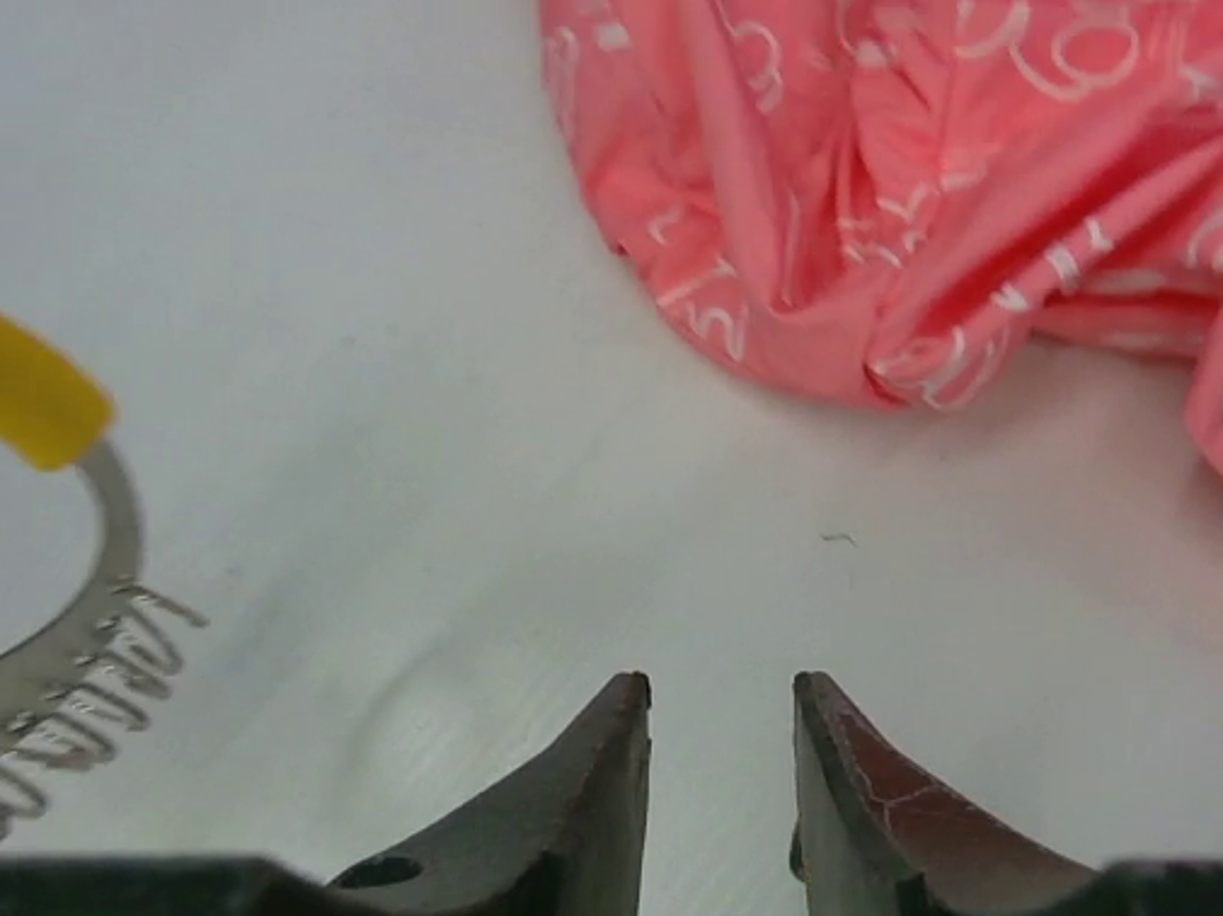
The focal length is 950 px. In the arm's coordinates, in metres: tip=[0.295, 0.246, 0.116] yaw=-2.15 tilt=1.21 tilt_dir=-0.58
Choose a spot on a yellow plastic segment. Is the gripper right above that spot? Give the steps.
Yellow plastic segment: pixel (25, 396)
Going straight down, the gripper lands at: (726, 774)
Offset right in the image ≈ -0.090 m
Offset up in the image ≈ 0.031 m
Image right, in the arm's axes = (cos(yaw), sin(yaw)) = (cos(-2.15), sin(-2.15)) = (-0.547, -0.837)
Image up, in the arm's axes = (-sin(yaw), cos(yaw)) = (0.837, -0.547)
Move = offset right × image right + offset up × image up = -0.090 × (-0.547, -0.837) + 0.031 × (0.837, -0.547) = (0.075, 0.058) m
Target = tip + move = (0.295, 0.246) + (0.075, 0.058) = (0.370, 0.304) m
Length of the move = √(0.075² + 0.058²) = 0.095 m
Lined up (within 0.02 m)? 0.095 ≥ 0.02, so no
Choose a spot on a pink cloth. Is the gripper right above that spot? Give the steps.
Pink cloth: pixel (860, 192)
Going straight down, the gripper lands at: (726, 774)
Offset right in the image ≈ 0.041 m
Offset up in the image ≈ 0.163 m
Image right, in the arm's axes = (cos(yaw), sin(yaw)) = (cos(-2.15), sin(-2.15)) = (-0.547, -0.837)
Image up, in the arm's axes = (-sin(yaw), cos(yaw)) = (0.837, -0.547)
Move = offset right × image right + offset up × image up = 0.041 × (-0.547, -0.837) + 0.163 × (0.837, -0.547) = (0.114, -0.123) m
Target = tip + move = (0.295, 0.246) + (0.114, -0.123) = (0.409, 0.123) m
Length of the move = √(0.114² + (-0.123)²) = 0.168 m
Lined up (within 0.02 m)? 0.168 ≥ 0.02, so no
